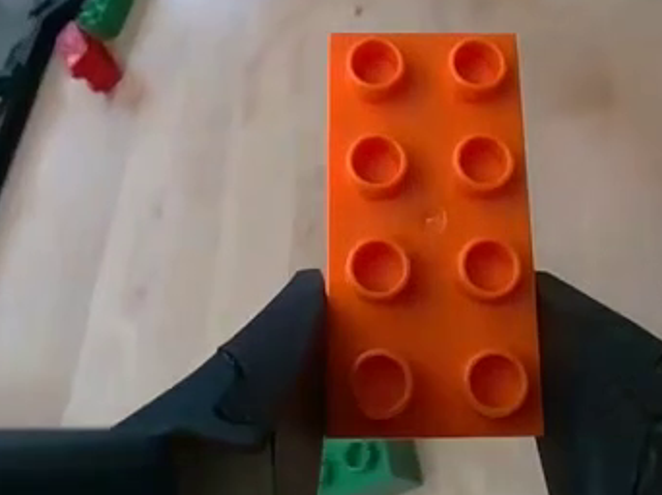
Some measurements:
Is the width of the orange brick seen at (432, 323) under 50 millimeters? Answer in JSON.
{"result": true}
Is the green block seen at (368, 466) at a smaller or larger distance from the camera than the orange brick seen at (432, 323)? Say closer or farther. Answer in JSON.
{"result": "farther"}
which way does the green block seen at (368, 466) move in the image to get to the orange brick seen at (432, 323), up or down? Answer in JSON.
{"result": "up"}
